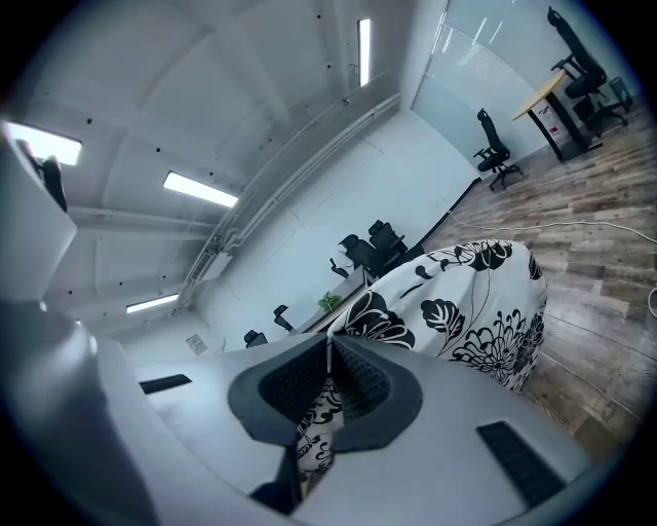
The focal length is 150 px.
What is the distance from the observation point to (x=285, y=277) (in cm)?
353.2

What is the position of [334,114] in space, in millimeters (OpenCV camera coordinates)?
(85, -3087, 2634)

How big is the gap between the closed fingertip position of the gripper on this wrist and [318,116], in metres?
3.226

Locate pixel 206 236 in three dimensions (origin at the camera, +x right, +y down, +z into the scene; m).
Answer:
(-2.863, -0.512, 3.060)

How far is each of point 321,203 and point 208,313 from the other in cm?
479.1

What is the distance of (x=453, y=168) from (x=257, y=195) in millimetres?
4541

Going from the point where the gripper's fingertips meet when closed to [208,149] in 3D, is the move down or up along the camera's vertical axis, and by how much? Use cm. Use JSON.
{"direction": "up", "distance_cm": 187.8}

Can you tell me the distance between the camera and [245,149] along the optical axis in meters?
2.461

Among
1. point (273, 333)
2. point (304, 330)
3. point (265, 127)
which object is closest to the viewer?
point (304, 330)

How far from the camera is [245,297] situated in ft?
12.362

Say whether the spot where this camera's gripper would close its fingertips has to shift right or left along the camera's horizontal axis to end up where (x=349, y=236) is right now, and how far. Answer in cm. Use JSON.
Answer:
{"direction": "right", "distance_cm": 26.4}

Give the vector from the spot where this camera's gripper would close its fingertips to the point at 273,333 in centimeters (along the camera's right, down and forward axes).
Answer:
(-145.7, 187.8, 358.3)

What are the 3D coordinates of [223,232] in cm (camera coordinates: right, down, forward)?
(-241.4, -59.1, 310.5)

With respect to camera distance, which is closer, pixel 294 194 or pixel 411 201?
pixel 411 201

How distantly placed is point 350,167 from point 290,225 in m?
1.878

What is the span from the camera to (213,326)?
4.093 meters

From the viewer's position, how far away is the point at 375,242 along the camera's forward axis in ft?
9.691

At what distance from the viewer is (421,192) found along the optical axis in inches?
115.44

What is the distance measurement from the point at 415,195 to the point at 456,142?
1.618m

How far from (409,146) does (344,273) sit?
10.544ft

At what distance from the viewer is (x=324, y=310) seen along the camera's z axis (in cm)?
133.7

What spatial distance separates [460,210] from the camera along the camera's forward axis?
250.2 cm

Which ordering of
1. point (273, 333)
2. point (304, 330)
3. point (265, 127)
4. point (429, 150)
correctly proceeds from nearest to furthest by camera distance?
1. point (304, 330)
2. point (265, 127)
3. point (429, 150)
4. point (273, 333)

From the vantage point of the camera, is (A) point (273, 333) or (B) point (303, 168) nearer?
(B) point (303, 168)

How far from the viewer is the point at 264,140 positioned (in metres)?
2.583

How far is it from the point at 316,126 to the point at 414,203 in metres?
2.639

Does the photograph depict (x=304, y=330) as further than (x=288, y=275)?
No
